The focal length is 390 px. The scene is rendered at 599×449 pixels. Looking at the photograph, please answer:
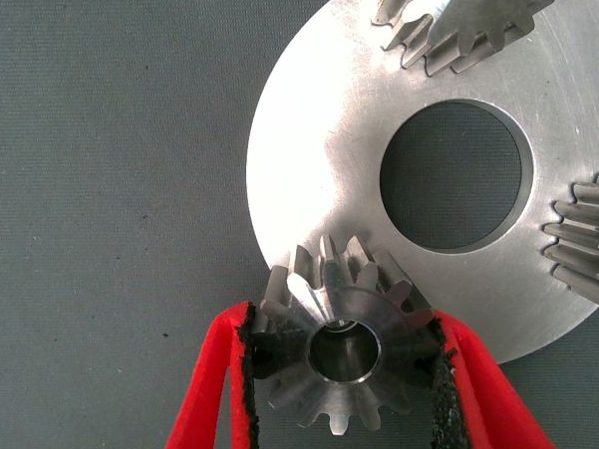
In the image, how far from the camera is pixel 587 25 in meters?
0.11

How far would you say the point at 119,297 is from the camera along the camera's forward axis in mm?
139

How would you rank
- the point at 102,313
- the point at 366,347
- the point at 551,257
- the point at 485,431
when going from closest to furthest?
the point at 485,431 → the point at 366,347 → the point at 551,257 → the point at 102,313

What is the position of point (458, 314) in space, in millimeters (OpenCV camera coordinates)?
(54, 31, 131)

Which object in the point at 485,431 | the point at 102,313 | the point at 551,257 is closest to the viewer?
the point at 485,431

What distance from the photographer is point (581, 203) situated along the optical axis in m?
0.12

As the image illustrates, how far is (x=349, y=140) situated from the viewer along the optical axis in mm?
121

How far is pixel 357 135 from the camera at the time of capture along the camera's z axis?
0.12m

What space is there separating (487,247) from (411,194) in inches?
1.19

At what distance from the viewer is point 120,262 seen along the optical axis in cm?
13.7

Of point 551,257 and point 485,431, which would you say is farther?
point 551,257

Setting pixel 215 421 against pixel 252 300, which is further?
pixel 252 300

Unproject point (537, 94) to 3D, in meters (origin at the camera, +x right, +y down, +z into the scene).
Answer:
(0.073, -0.040, 0.117)

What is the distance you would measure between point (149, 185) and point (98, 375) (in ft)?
0.25

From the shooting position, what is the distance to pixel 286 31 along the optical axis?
4.82 inches

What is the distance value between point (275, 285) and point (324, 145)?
50 millimetres

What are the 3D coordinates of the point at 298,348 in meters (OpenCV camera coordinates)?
(0.000, 0.027, 0.084)

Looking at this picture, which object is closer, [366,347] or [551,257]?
[366,347]

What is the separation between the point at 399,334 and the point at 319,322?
0.02 meters

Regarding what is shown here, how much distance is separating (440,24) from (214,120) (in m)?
0.07

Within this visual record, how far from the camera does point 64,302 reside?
140 mm

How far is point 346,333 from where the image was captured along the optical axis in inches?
3.57
